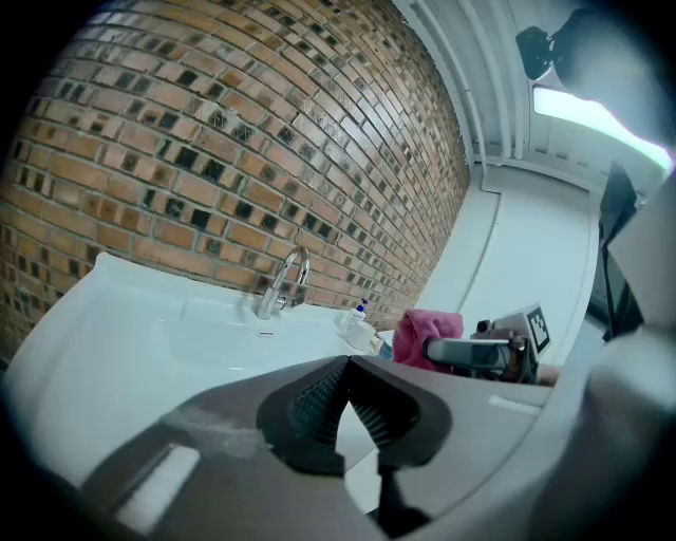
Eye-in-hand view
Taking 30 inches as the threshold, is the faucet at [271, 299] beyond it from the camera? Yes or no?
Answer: no
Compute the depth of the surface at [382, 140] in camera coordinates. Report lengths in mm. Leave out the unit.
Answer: 557
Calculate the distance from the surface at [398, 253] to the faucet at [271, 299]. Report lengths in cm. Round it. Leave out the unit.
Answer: 78
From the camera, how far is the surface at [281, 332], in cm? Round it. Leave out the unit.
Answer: 46
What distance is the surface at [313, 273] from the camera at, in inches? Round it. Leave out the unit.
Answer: 25
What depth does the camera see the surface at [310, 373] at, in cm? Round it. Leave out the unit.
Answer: 8
